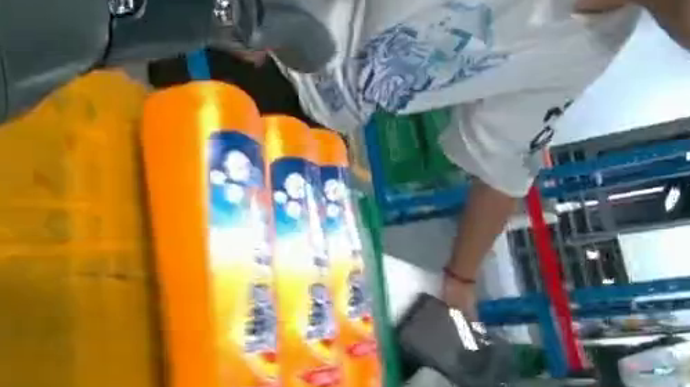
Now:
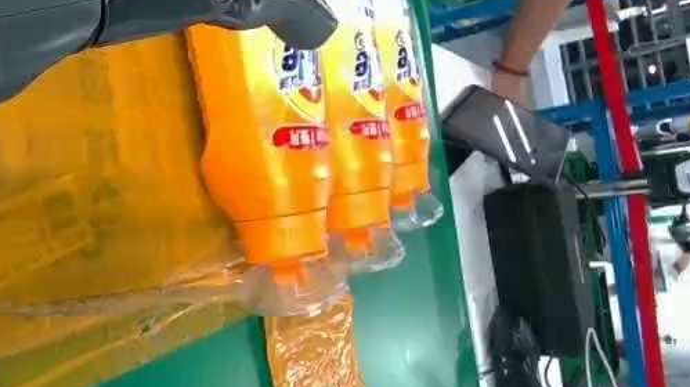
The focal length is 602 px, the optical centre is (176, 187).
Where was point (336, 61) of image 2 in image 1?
[292, 311]
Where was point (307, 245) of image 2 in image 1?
out of view
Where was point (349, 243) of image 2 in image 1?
out of view
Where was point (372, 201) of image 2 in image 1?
out of view
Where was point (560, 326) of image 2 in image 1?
out of view
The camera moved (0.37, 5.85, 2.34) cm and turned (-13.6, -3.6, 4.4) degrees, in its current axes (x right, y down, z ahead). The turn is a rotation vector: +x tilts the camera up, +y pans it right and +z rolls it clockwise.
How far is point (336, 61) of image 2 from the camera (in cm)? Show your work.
Same point in image 1: (292, 311)
Lens distortion: small
With the camera's turn undone = (292, 311) rotated by (13.6, 3.6, -4.4) degrees = (333, 157)
Disparity in y = 157 - 61 = 96 px
Pixels from centre = 157 - 187 = -30 px
Depth = (focal length · move down - pixels from centre · move ahead) / disparity = (602 · 5.85 - (-30) · 2.34) / 96 = (3521.7 - (-70.2)) / 96 = 3591.9 / 96 = 37.4 cm
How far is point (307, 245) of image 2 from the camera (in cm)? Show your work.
Same point in image 1: out of view, so can't triangulate
Depth by eye ≈ 32.8 cm
